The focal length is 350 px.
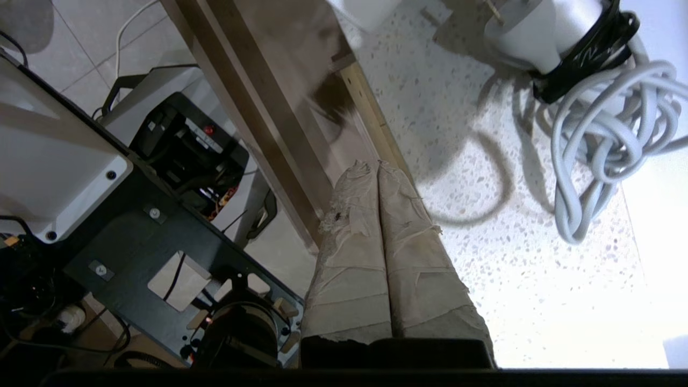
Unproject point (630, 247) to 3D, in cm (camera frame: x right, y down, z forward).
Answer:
(21.2, 3.8, 25.7)

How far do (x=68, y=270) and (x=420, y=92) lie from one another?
453 mm

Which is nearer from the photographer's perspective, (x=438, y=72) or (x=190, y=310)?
(x=438, y=72)

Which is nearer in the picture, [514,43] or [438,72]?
[514,43]

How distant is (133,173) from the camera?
1.425 ft

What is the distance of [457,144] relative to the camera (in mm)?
244

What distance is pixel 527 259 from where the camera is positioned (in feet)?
0.885

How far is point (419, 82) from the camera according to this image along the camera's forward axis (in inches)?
9.18

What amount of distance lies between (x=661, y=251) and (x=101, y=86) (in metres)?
1.481

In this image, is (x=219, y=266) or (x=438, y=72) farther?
(x=219, y=266)

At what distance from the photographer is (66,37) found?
44.67 inches

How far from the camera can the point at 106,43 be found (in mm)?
1116

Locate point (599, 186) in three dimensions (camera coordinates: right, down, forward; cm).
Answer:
(16.7, -0.7, 22.7)

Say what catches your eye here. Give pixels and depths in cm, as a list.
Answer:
- countertop (473, 269): 28.2 cm

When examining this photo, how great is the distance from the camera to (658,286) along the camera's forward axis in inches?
10.44

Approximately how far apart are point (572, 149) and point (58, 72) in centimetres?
155.7

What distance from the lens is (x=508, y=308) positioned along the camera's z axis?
29.2 cm

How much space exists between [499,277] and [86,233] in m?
0.462
